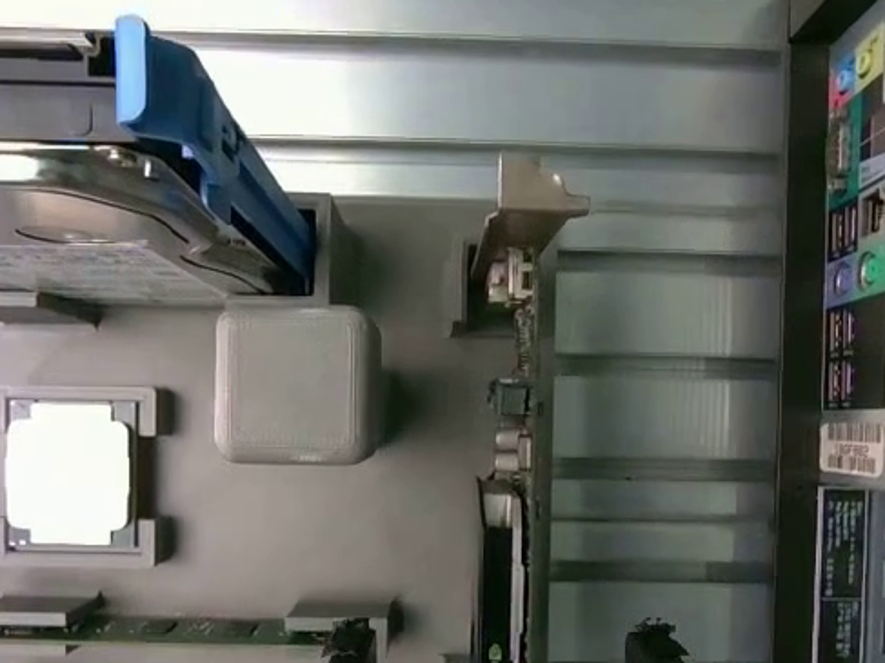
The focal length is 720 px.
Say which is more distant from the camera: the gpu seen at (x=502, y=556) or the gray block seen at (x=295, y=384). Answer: The gpu.
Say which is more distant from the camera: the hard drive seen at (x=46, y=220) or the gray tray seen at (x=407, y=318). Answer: The gray tray.
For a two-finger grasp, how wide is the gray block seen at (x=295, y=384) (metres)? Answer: 0.030 m.
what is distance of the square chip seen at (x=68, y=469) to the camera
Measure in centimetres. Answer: 25.0 cm.
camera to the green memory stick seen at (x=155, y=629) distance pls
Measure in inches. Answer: 9.9 in.
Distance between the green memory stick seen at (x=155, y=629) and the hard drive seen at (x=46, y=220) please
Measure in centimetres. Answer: 15.5 cm.
